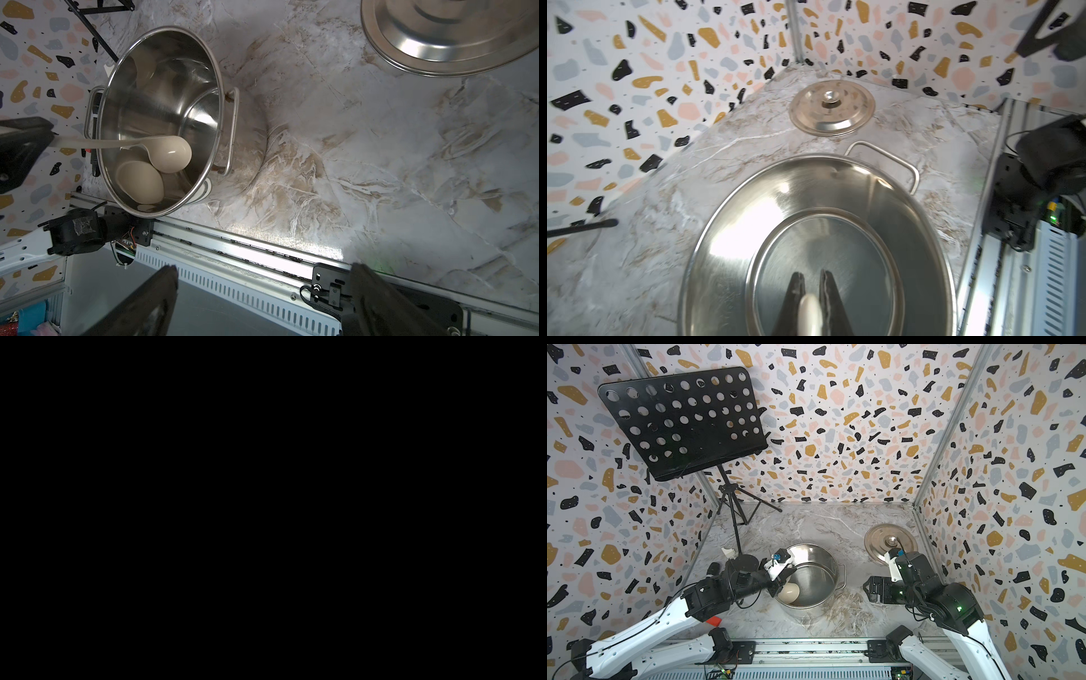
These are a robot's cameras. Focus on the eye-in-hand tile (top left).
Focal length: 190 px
Input: Tool tip moves 9 cm along its heading. Still short of the metal rail @ (248,246) afterwards? (yes/no)
Output: yes
Input: Left or right: which way must the jaws travel to line up with the metal rail @ (248,246)?
Output: left
